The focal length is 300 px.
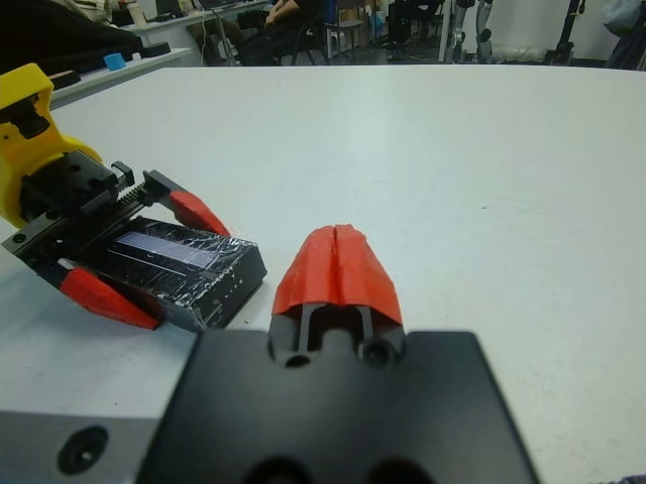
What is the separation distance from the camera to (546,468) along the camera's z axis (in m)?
0.105

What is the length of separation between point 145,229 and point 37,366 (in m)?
0.097

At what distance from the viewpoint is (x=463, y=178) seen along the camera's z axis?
26.1 centimetres

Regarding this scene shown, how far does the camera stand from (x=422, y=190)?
253 millimetres

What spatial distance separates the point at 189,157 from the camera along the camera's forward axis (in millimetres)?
362

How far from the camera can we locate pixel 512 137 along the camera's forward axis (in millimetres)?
315

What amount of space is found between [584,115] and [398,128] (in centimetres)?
21.5

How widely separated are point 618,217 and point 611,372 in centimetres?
13.2

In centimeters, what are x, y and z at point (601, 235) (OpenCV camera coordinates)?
(17.2, -1.7, 19.1)

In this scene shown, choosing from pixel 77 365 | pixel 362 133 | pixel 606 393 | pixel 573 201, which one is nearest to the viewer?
pixel 606 393

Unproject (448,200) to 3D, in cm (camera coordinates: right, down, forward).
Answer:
(9.1, -4.8, 23.7)

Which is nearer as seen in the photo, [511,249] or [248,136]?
[511,249]

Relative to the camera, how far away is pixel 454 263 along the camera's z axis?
18.5 cm

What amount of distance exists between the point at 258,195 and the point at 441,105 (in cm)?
30.2

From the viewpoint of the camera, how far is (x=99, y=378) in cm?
15.5

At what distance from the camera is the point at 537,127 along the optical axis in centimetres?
32.8

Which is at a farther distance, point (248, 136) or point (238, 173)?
point (248, 136)

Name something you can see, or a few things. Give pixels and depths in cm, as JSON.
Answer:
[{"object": "box", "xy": [227, 291], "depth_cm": 16.4}]
